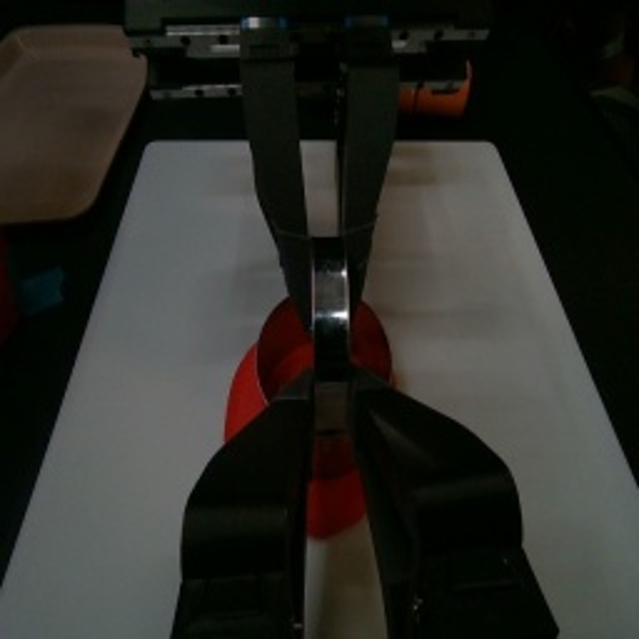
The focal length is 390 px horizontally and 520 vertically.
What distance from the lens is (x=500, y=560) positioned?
70mm

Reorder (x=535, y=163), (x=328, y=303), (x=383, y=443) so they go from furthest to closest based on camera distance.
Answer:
1. (x=535, y=163)
2. (x=328, y=303)
3. (x=383, y=443)

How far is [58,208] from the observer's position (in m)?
0.251

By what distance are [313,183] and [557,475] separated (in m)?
0.196

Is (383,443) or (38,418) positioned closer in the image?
(383,443)

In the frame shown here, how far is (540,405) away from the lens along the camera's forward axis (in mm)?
193

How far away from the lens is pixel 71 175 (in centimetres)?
27.3

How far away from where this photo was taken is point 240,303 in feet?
0.724

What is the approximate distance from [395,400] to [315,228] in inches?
6.23

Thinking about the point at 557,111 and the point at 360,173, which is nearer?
the point at 360,173

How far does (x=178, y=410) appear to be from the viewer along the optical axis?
188mm

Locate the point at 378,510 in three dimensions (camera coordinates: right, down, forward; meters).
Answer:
(0.016, 0.040, 0.112)

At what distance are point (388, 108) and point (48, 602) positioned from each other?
0.638 feet

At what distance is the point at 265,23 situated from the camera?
14.6 cm

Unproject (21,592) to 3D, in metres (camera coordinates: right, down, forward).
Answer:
(-0.116, 0.078, 0.149)

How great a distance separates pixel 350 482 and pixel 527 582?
0.300 feet

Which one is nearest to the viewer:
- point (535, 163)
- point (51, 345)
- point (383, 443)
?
point (383, 443)

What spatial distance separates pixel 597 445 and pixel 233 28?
0.694 ft

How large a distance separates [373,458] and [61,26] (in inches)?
17.84

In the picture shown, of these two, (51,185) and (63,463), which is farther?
(51,185)

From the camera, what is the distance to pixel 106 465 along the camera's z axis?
0.174 metres

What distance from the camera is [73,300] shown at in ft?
0.727

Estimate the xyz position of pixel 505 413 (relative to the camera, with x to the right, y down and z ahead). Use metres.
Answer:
(0.090, 0.032, 0.190)
